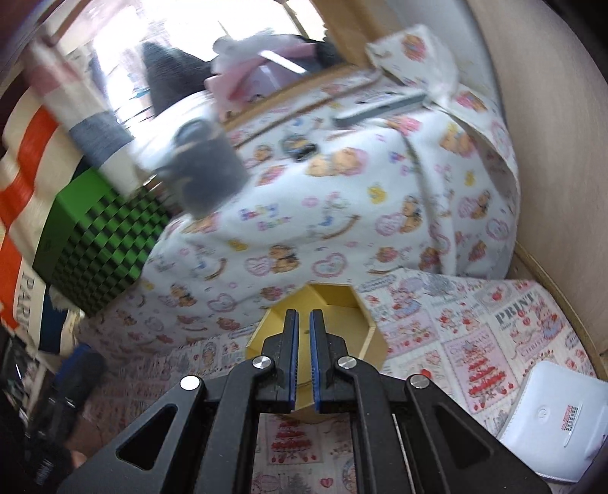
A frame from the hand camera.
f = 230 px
| the spot at x=446, y=174 camera range (mm) | 171 |
| camera depth of the spot at x=307, y=111 (mm) | 233 |
| the spot at x=361, y=146 distance from viewpoint (mm) | 162 |
| nearest to cam (the spot at x=475, y=168|the spot at x=235, y=92) | spot at x=475, y=168 |
| the spot at x=387, y=200 camera depth (mm) | 188 |
| estimated depth of the spot at x=404, y=181 (mm) | 182 |
| point-to-point distance the spot at x=361, y=146–the spot at x=475, y=168 (mm) | 122 |
